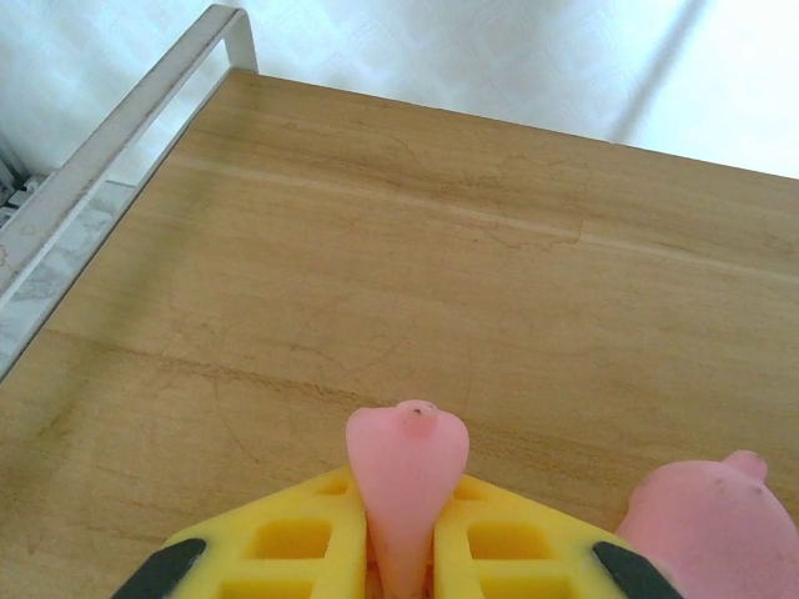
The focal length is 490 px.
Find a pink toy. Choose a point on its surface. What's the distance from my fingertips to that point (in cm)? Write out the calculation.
Where the fingertips would meet: pixel (402, 493), depth ≈ 9.3 cm
Pink toy: pixel (408, 448), depth ≈ 8.1 cm
Ahead = object depth − fingertip depth = 8.1 − 9.3 = -1.2 cm
Right of the fingertips ≈ 0.1 cm
Down from the fingertips ≈ -1.2 cm
Straight-line distance = √(ahead² + right² + down²) = √((-1.2)² + 0.1² + (-1.2)²) = 1.7 cm
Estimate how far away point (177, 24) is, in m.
0.419
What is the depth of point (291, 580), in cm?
5.7
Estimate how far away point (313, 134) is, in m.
0.178
